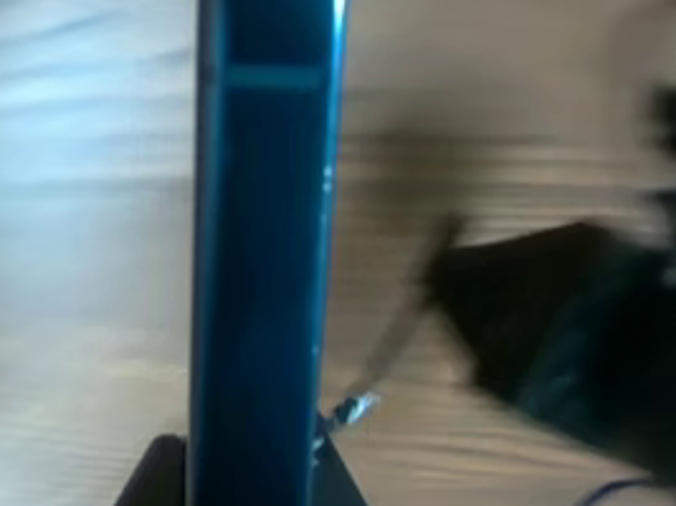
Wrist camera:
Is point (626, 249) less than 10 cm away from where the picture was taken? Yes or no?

No.

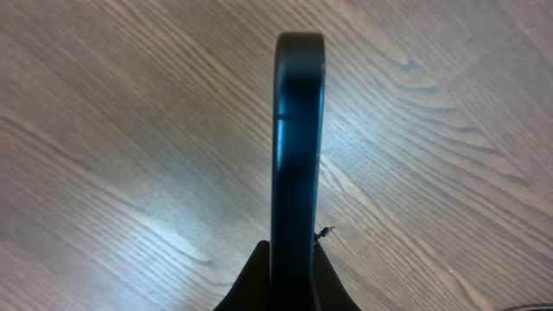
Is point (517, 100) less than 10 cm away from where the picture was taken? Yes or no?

No.

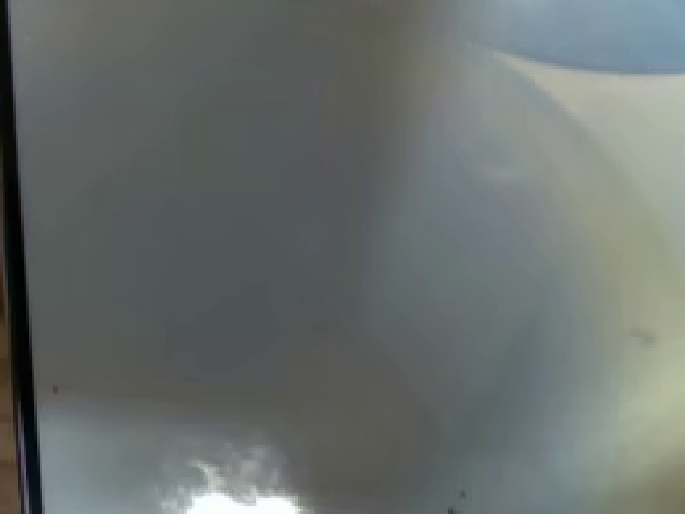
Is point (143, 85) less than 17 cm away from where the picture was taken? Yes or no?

Yes.

